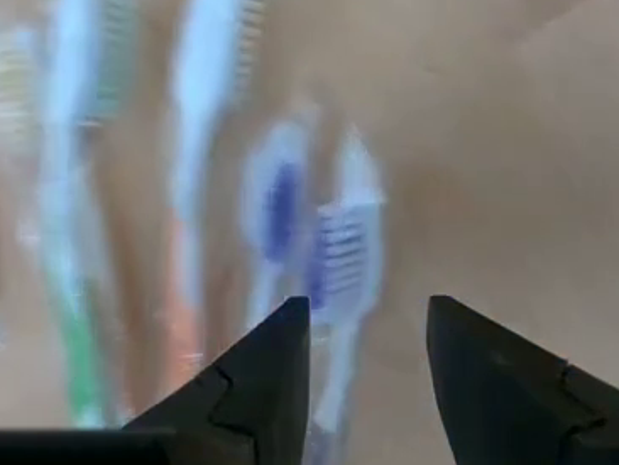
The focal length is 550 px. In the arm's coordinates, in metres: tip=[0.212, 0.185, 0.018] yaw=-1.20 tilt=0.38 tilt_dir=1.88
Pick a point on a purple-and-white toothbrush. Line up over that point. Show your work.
Purple-and-white toothbrush: at (349, 264)
Spot straight below the gripper: (394, 272)
Offset right in the picture: about -0.010 m
Offset up in the picture: about 0.001 m
Picture right, in the arm's axes = (cos(yaw), sin(yaw)) = (cos(-1.20), sin(-1.20)) = (0.362, -0.932)
Picture up, in the arm's axes = (-sin(yaw), cos(yaw)) = (0.932, 0.362)
Move = offset right * picture right + offset up * picture up = -0.010 * (0.362, -0.932) + 0.001 * (0.932, 0.362) = (-0.003, 0.010) m
New position = tip + move = (0.212, 0.185) + (-0.003, 0.010) = (0.209, 0.195) m
Length of the move = sqrt((-0.003)^2 + 0.010^2) = 0.010 m
Already lined up (within 0.02 m)? 0.010 < 0.02, so yes
